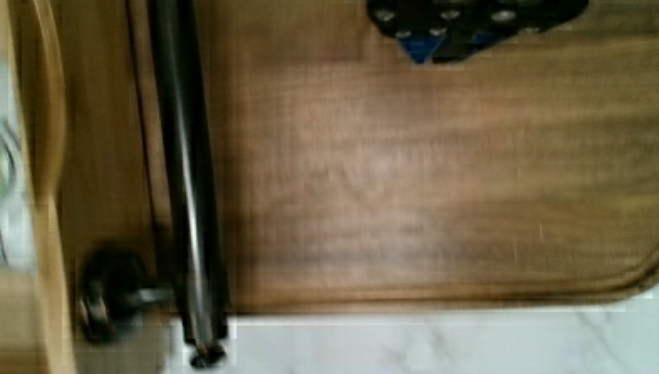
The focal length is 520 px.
- closer to camera: pixel (153, 235) or pixel (74, 111)?
- In this photo, of pixel (153, 235) and pixel (74, 111), the one closer to the camera is pixel (74, 111).
- closer to camera: pixel (59, 151) or pixel (289, 123)?
- In this photo, of pixel (59, 151) and pixel (289, 123), the one closer to the camera is pixel (59, 151).
- closer to camera: pixel (22, 254) or pixel (20, 39)?
- In this photo, of pixel (22, 254) and pixel (20, 39), the one closer to the camera is pixel (20, 39).
- Looking at this photo, what's the depth of pixel (191, 81)?
- From the lens, pixel (191, 81) is about 0.240 m away.
- Now find how far pixel (191, 81) is from pixel (22, 254).
- The vector from pixel (22, 254) to pixel (191, 81) has a length of 0.139 m.
- Give an estimate of the distance between pixel (289, 123) and pixel (20, 39).
- The direct distance between pixel (289, 123) and pixel (20, 39) works out to 0.139 m.
